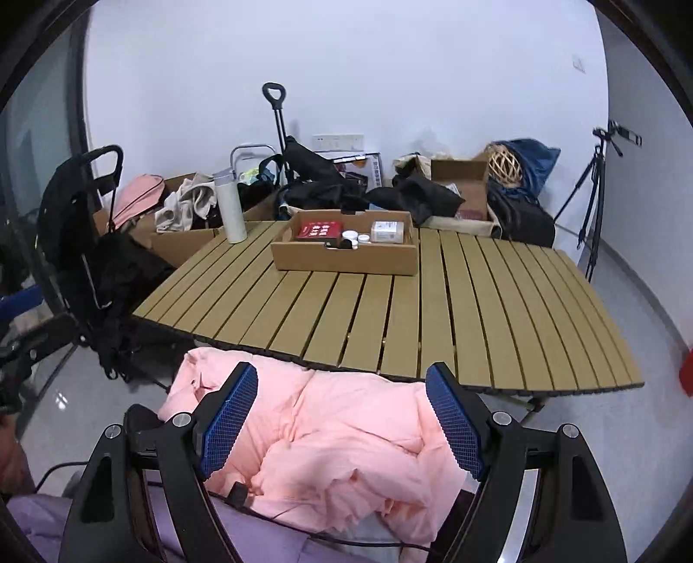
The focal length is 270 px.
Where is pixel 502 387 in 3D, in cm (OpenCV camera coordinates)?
(23.5, 13.7, 32.2)

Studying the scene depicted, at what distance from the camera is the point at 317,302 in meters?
0.498

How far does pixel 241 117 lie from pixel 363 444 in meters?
1.490

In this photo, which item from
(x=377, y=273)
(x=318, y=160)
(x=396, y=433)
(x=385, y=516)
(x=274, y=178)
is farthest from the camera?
(x=274, y=178)

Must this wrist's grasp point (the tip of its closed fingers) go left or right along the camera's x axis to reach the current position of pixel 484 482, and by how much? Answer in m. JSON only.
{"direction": "right", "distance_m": 0.037}

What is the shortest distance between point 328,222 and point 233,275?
0.954ft

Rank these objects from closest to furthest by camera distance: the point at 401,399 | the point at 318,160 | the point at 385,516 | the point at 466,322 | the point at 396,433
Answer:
the point at 385,516 < the point at 396,433 < the point at 401,399 < the point at 466,322 < the point at 318,160

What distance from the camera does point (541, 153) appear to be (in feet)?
2.537

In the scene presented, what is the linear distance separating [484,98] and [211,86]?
4.547 feet

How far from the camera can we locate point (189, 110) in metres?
1.087

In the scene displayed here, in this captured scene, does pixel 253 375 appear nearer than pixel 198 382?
Yes

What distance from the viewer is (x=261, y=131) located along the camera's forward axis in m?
1.138

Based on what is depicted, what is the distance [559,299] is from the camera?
1.521 feet

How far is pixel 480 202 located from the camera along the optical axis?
2.663 feet

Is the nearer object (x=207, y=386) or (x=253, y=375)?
(x=253, y=375)

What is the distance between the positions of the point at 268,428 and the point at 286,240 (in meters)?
0.473

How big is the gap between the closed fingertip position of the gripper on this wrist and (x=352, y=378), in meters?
0.233

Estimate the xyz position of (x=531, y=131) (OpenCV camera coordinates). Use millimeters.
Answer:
(875, -752, 824)

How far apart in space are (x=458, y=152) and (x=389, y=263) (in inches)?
33.86

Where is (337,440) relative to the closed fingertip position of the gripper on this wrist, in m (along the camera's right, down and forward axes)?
(-0.006, 0.118, 0.122)

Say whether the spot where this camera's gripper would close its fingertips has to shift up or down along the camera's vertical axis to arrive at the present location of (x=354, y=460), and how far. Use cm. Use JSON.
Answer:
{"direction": "down", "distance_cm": 9.7}

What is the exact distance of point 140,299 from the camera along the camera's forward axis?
0.781 m

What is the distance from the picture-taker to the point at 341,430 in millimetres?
270

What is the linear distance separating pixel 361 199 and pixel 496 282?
55.1cm

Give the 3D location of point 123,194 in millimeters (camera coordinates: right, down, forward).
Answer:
(-1323, -601, 1119)

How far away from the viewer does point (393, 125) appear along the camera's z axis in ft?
3.326
